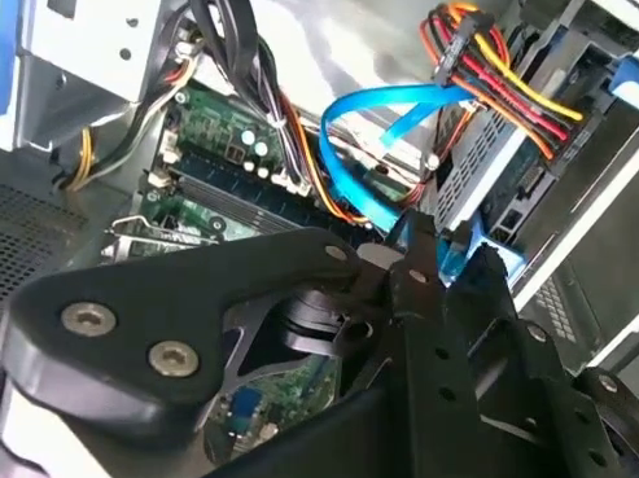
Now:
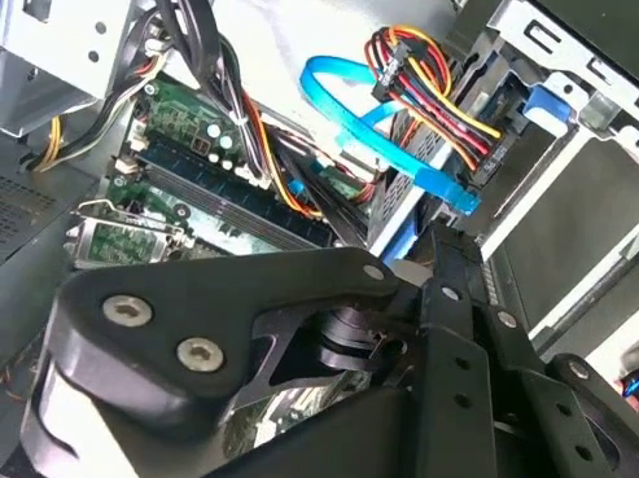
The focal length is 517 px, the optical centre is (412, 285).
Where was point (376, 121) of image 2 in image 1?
[421, 117]
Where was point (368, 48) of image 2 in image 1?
[425, 28]
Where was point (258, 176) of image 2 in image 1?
[297, 183]
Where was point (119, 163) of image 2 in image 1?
[152, 177]
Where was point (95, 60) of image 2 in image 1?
[127, 58]
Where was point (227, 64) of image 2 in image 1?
[263, 63]
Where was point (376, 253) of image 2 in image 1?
hidden
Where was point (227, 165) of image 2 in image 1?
[263, 172]
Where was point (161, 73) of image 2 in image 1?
[191, 79]
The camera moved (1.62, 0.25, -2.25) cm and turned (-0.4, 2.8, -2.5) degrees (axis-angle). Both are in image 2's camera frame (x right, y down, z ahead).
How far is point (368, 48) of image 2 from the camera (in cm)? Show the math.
Match in image 1: (425, 28)
Lens distortion: small
Corrected for the turn = (425, 28) rotated by (0.4, -2.8, 2.5) degrees = (411, 24)
Disparity in x = 411 - 368 = 43 px
Pixels from centre = 411 - 412 = -1 px
Depth = (focal length × move right - pixels from centre × move ahead) / disparity = (517 × 1.62 - (-1) × (-2.25)) / 43 = (837.54 - 2.25) / 43 = 835.29 / 43 = 19.4 cm
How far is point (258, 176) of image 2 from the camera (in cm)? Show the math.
Match in image 1: (297, 183)
Lens distortion: small
Corrected for the turn = (297, 183) rotated by (0.4, -2.8, 2.5) degrees = (275, 172)
Disparity in x = 275 - 258 = 17 px
Pixels from centre = 275 - 412 = -137 px
Depth = (focal length × move right - pixels from centre × move ahead) / disparity = (517 × 1.62 - (-137) × (-2.25)) / 17 = (837.54 - 308.25) / 17 = 529.29 / 17 = 31.1 cm
